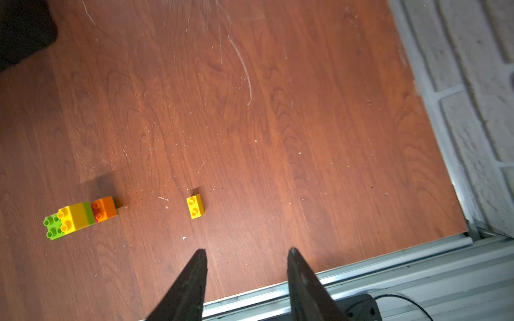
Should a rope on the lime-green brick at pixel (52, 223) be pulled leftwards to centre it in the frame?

no

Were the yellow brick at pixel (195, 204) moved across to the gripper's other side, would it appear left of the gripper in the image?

no

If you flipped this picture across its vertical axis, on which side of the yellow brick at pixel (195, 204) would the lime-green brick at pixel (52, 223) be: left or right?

right

